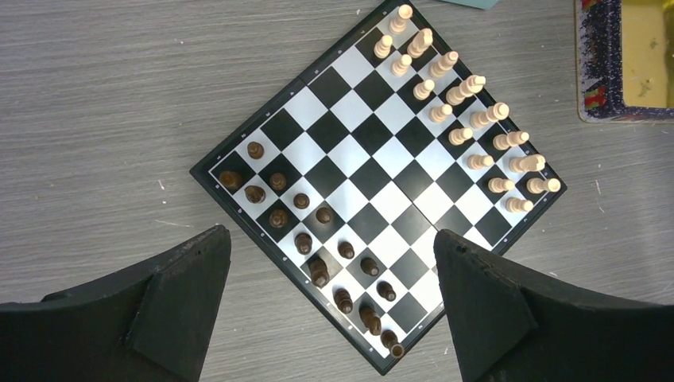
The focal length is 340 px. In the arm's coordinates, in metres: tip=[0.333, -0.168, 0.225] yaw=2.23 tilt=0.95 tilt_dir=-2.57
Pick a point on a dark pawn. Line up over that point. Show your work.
Dark pawn: at (342, 298)
Where the gripper would land: (308, 225)
Offset right in the picture ≈ 0.031 m
Offset up in the picture ≈ -0.067 m
Picture right, in the arm's axes = (cos(yaw), sin(yaw)) = (cos(2.23), sin(2.23)) = (-0.612, 0.790)
Picture up, in the arm's axes = (-sin(yaw), cos(yaw)) = (-0.790, -0.612)
Move = offset right × picture right + offset up × picture up = 0.031 × (-0.612, 0.790) + (-0.067) × (-0.790, -0.612) = (0.034, 0.065) m
New position = tip + move = (0.333, -0.168) + (0.034, 0.065) = (0.367, -0.103) m
Length of the move = √(0.034² + 0.065²) = 0.073 m
Lined up before the move (within 0.02 m)? 0.073 ≥ 0.02, so no
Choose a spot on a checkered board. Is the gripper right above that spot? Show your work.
Checkered board: at (361, 153)
Where the gripper would land: (308, 225)
Offset right in the picture ≈ 0.051 m
Offset up in the picture ≈ 0.073 m
Picture right, in the arm's axes = (cos(yaw), sin(yaw)) = (cos(2.23), sin(2.23)) = (-0.612, 0.790)
Picture up, in the arm's axes = (-sin(yaw), cos(yaw)) = (-0.790, -0.612)
Move = offset right × picture right + offset up × picture up = 0.051 × (-0.612, 0.790) + 0.073 × (-0.790, -0.612) = (-0.089, -0.004) m
New position = tip + move = (0.333, -0.168) + (-0.089, -0.004) = (0.244, -0.172) m
Length of the move = √((-0.089)² + (-0.004)²) = 0.089 m
Lined up (within 0.02 m)? 0.089 ≥ 0.02, so no
